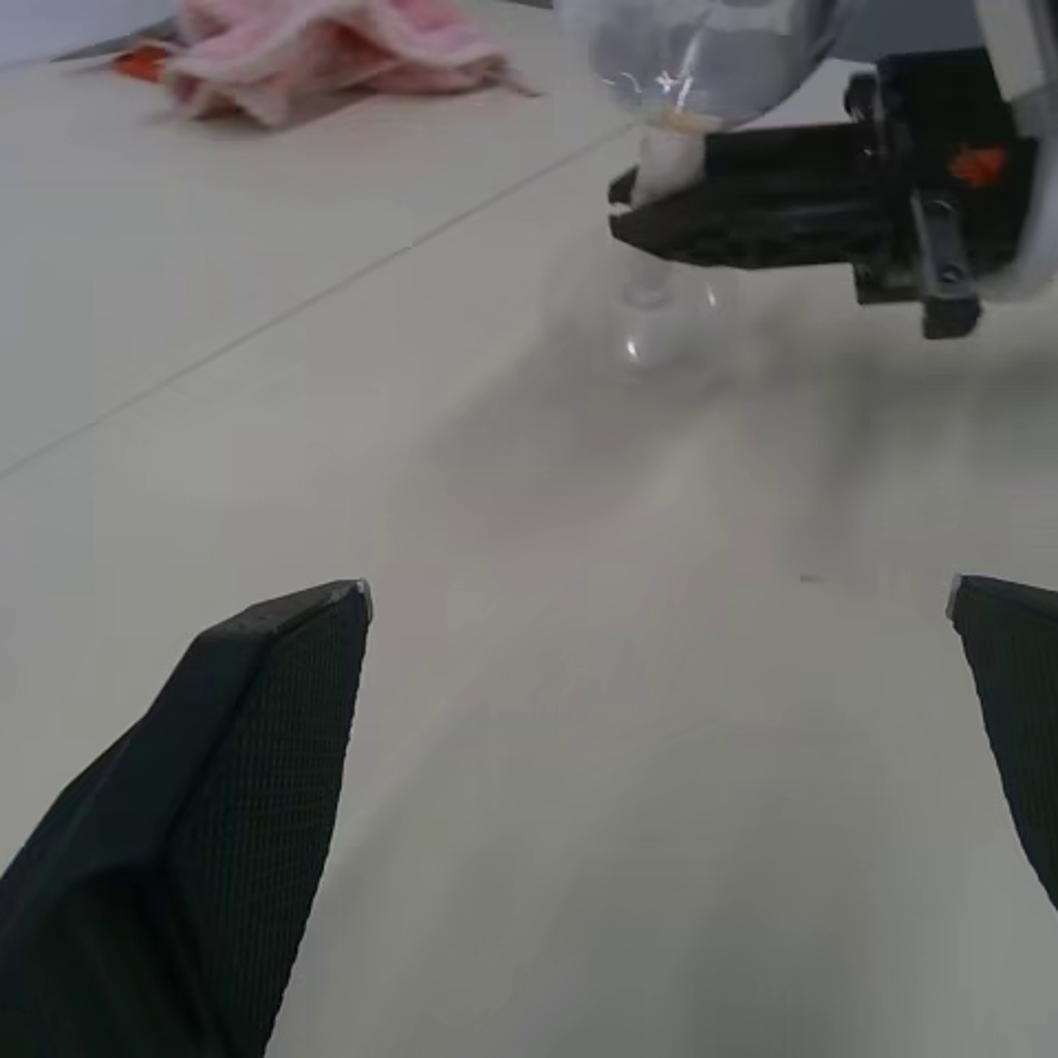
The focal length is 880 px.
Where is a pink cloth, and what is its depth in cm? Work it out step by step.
Pixel: (263, 54)
Edges: (168, 62), (505, 62)
Size in pixels = 505 - 168 = 337 px
Actual size ≈ 21.9 cm
Depth = focal length * actual size / size in pixels = 880 * 21.9 / 337 = 57.2 cm
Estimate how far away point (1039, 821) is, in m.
0.085
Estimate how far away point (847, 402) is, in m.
0.324
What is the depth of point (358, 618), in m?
0.100
